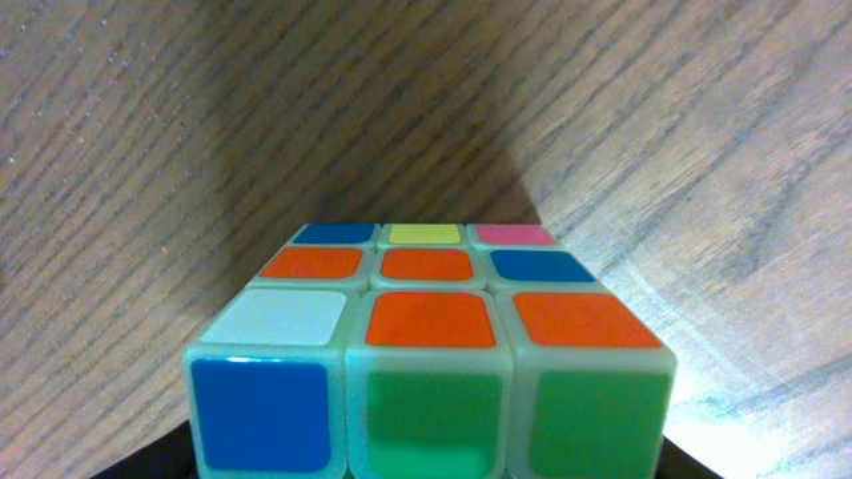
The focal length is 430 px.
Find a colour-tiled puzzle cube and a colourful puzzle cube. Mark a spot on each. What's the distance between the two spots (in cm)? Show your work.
Colour-tiled puzzle cube: at (424, 381), depth ≈ 4.9 cm
Colourful puzzle cube: at (427, 351), depth ≈ 5.0 cm
Gap across the image ≈ 0.3 cm
Depth gap = 5.0 - 4.9 = 0.1 cm
Distance = sqrt(gap across the image^2 + depth gap^2) = sqrt(0.3^2 + 0.1^2) = 0.3 cm
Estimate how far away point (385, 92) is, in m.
0.092
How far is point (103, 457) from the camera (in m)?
0.121
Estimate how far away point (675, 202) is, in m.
0.097
